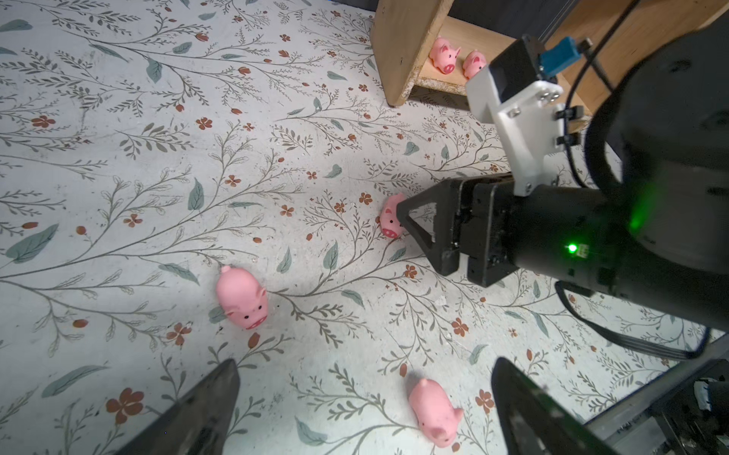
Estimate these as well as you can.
**Question:** How long is a straight line from the fingertips to the pink pig located at x=241, y=294 in centimetres?
**Answer:** 14 centimeters

**Question:** lateral/vertical alignment correction for the corner pig located at x=444, y=54
In centimetres, please.
**Answer:** right 11 centimeters, up 13 centimeters

**Question:** 80 centimeters forward along the gripper axis — would that still leave it short of the corner pig located at x=444, y=54? Return a boolean.
**Answer:** false

